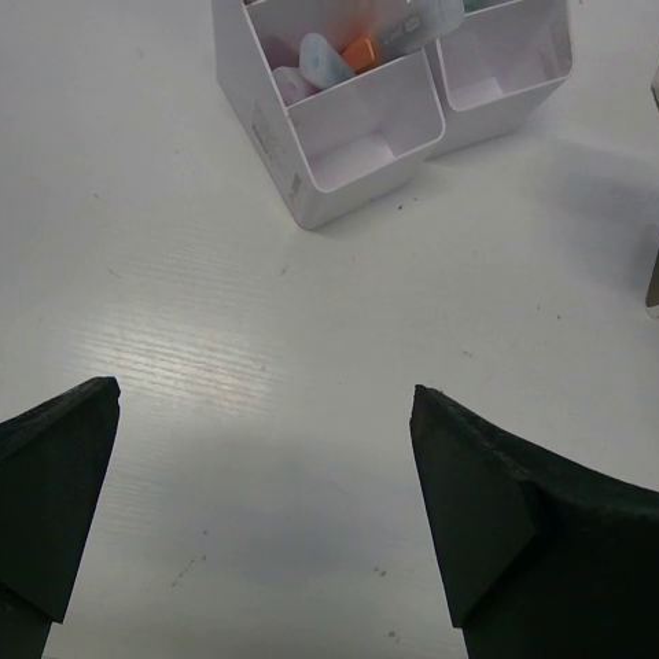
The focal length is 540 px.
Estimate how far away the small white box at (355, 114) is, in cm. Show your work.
Real size ≈ 20.8 cm
Edges: (236, 114), (527, 114)
Apparent size = 527 − 236 = 291 px
Distance from the camera = focal length × real size / apparent size = 540 × 20.8 / 291 = 38.6 cm
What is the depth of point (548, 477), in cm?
8.2
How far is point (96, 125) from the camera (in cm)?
38.2
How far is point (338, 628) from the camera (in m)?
0.346
